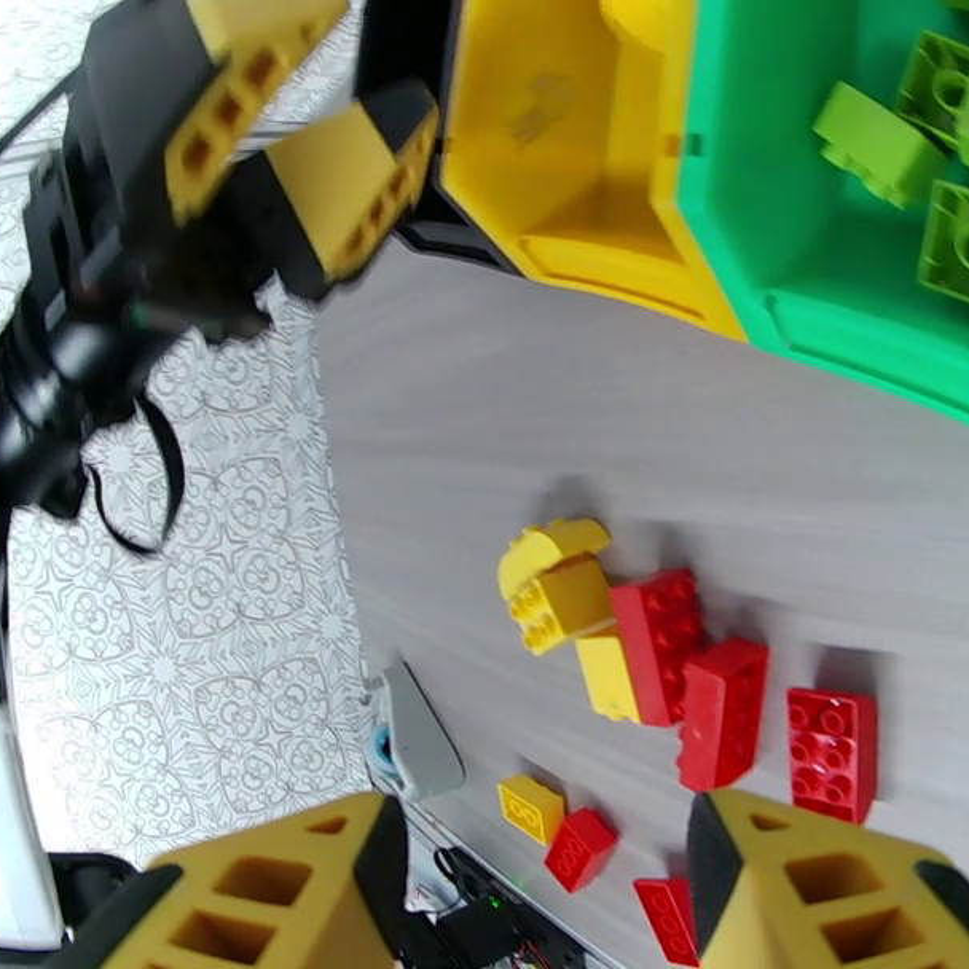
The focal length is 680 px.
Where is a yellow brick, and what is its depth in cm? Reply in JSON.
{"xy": [564, 603], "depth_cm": 31.6}
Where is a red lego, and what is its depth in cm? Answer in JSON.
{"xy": [831, 724], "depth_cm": 21.8}
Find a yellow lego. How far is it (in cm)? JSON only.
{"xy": [533, 808], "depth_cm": 40.2}
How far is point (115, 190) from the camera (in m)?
0.116
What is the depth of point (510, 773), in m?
0.460
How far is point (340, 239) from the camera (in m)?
0.187
